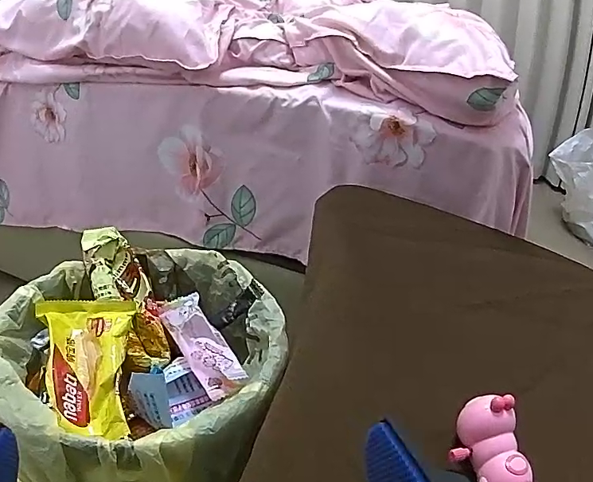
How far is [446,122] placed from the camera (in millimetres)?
606

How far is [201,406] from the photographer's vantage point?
11.93 inches

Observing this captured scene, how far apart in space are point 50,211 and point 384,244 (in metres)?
0.722

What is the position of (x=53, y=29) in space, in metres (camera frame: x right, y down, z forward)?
(-0.392, -0.380, 0.713)

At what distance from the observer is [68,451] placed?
0.241 meters

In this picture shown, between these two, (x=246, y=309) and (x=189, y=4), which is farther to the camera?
(x=189, y=4)

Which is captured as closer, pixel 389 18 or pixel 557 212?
pixel 389 18

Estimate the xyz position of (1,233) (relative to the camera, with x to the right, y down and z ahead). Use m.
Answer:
(-0.677, -0.032, 0.993)

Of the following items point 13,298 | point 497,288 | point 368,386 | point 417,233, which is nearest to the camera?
point 368,386

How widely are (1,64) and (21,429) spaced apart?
82.0 centimetres

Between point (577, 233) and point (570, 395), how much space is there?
67.84 inches

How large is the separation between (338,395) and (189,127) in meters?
0.534

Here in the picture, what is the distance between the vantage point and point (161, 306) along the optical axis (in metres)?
0.386

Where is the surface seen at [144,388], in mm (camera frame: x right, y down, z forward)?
(-99, 97, 303)

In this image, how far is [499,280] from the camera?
44.4 centimetres

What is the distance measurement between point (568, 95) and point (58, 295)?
92.43 inches

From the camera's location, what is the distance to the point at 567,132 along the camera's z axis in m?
2.067

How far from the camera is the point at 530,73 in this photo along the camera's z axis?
80.60 inches

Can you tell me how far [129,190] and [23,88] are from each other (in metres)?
0.296

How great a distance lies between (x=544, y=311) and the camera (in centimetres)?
42.0

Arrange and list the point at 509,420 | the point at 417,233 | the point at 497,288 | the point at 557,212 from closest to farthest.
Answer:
the point at 509,420 < the point at 497,288 < the point at 417,233 < the point at 557,212

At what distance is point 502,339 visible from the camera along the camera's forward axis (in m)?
0.368

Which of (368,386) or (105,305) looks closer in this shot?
(368,386)
